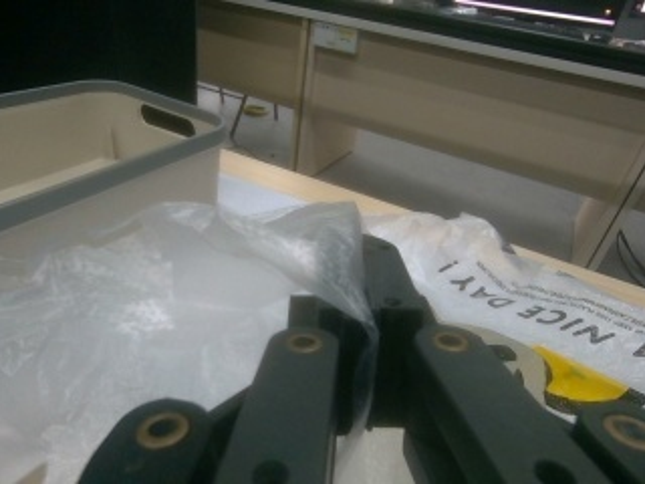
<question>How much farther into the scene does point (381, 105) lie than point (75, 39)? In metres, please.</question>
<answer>That's about 0.66 m.</answer>
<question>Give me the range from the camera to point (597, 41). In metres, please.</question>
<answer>That's 1.33 m.</answer>
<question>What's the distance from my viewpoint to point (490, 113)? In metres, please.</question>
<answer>Around 1.47 m.</answer>
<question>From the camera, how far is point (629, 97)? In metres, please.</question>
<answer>It's about 1.28 m away.</answer>
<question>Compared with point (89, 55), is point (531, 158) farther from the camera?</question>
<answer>yes</answer>
